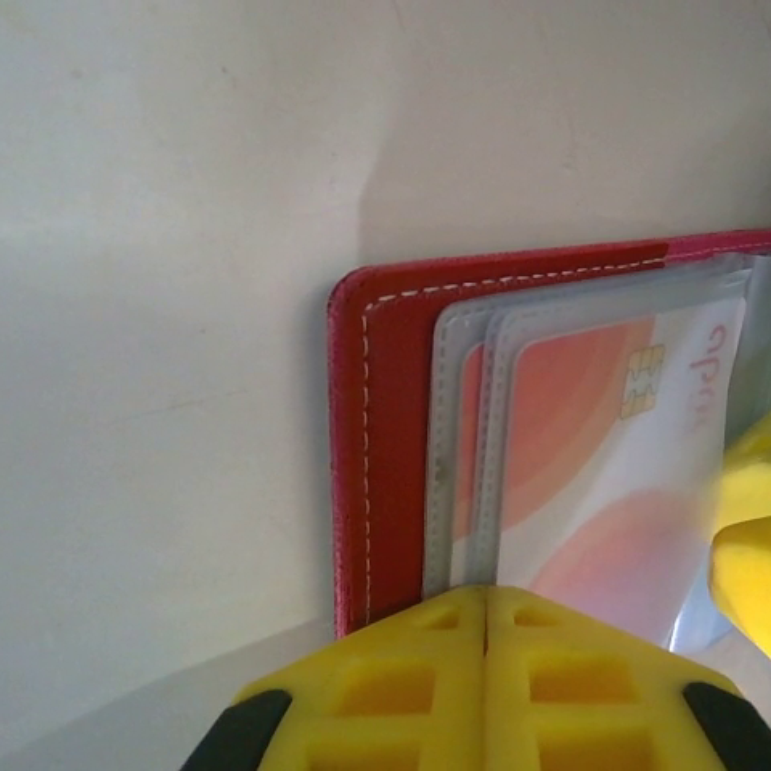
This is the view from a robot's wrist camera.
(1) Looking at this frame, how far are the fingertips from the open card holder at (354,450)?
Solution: 3.8 cm
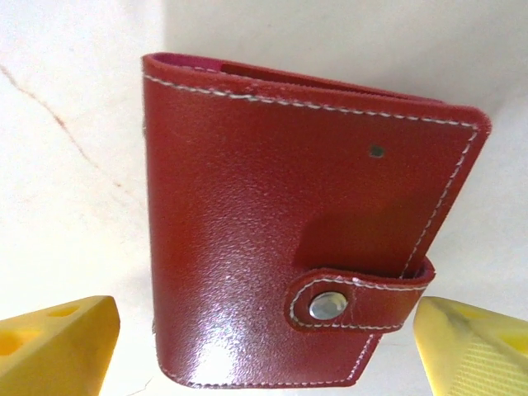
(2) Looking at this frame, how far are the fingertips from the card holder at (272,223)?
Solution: 4.2 cm
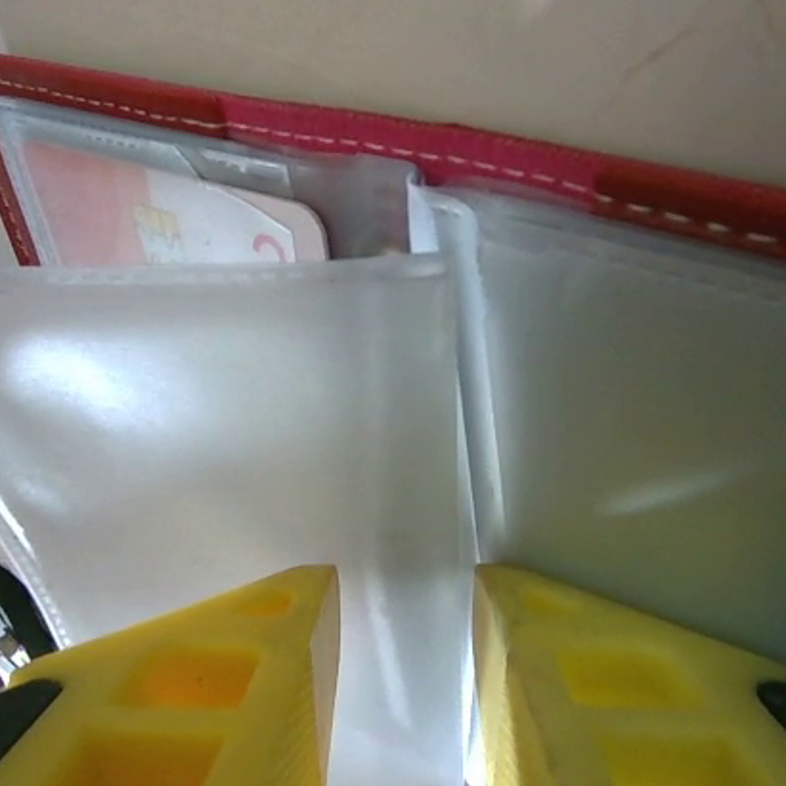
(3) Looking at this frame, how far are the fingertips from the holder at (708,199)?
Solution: 6.3 cm
